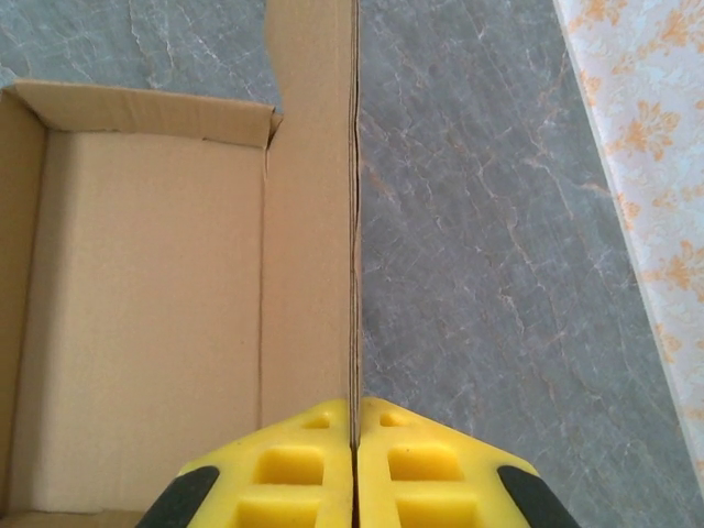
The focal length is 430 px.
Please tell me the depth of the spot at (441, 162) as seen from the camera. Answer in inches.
It's 15.3 inches away.
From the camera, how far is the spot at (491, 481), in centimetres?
About 6.0 centimetres.
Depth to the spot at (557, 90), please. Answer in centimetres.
I'd estimate 44.0 centimetres.
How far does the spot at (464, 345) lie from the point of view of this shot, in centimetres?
It's 36.8 centimetres away.
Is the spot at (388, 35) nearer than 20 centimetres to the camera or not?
no
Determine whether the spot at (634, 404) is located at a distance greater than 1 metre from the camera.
no
